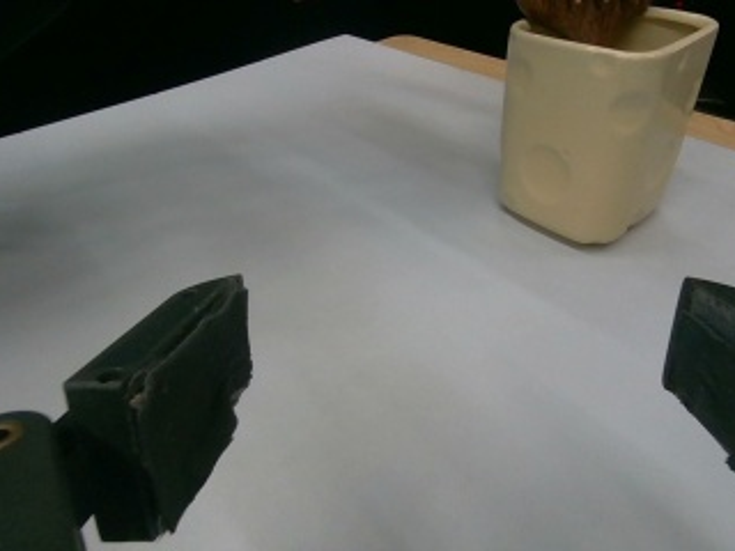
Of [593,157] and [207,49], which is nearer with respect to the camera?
[593,157]

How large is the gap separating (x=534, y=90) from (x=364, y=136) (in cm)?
19.0

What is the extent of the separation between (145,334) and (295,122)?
1.310 feet

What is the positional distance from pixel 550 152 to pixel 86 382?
0.244m

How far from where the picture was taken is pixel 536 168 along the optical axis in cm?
26.8

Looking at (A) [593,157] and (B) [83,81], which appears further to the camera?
(B) [83,81]

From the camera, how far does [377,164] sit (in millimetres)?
375

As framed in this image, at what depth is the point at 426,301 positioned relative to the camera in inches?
10.22

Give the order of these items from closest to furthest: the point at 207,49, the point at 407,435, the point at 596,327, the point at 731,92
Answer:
the point at 407,435
the point at 596,327
the point at 207,49
the point at 731,92

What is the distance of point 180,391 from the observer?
0.233 ft

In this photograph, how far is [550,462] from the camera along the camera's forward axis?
0.612 ft

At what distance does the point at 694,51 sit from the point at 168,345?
25.9 cm

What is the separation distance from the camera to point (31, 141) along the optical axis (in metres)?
0.466

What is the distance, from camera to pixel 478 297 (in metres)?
0.258

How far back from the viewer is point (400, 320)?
0.252 metres

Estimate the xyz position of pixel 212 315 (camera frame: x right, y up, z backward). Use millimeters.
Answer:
(-24, -6, -80)

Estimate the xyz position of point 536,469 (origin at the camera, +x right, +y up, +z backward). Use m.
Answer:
(0.064, -0.074, -0.185)
